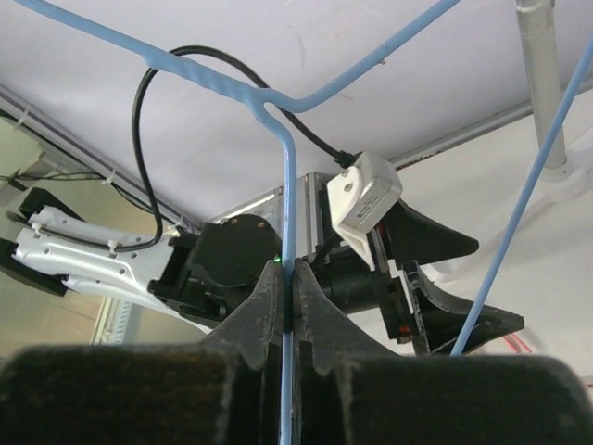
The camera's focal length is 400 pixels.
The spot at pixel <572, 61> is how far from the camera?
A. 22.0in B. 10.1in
A
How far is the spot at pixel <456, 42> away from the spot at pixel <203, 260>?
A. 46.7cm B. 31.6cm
A
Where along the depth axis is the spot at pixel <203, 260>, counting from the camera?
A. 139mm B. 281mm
B
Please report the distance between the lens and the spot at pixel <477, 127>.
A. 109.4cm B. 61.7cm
B
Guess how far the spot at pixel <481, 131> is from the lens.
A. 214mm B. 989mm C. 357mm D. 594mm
D
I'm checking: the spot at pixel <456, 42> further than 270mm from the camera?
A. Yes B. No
A
